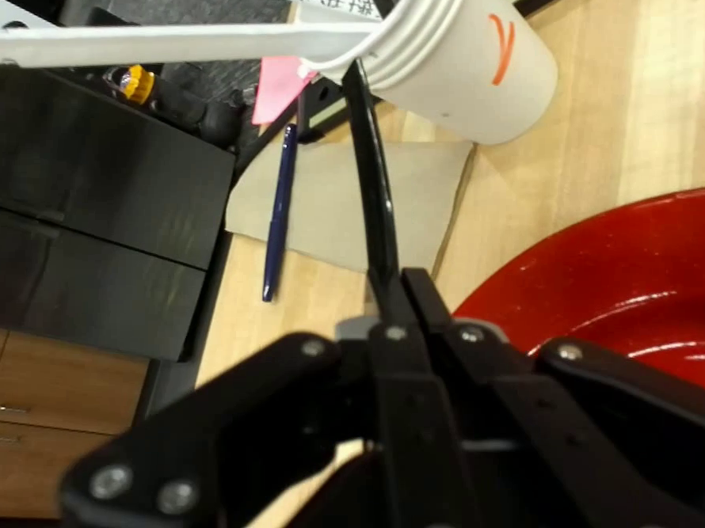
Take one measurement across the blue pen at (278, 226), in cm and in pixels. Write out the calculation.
Actual size ≈ 14.1 cm
Endpoints: (269, 301), (291, 123)
Size in pixels = √((291 - 269)² + (301 - 123)²) = 179 px
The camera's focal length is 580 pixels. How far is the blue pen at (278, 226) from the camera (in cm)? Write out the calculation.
Depth = focal length × actual size / size in pixels = 580 × 14.1 / 179 = 45.7 cm
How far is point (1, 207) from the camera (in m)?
2.08
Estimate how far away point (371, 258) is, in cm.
16.8
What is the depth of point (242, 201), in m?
0.48
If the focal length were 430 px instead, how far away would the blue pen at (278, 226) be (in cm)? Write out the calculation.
Depth = focal length × actual size / size in pixels = 430 × 14.1 / 179 = 33.9 cm
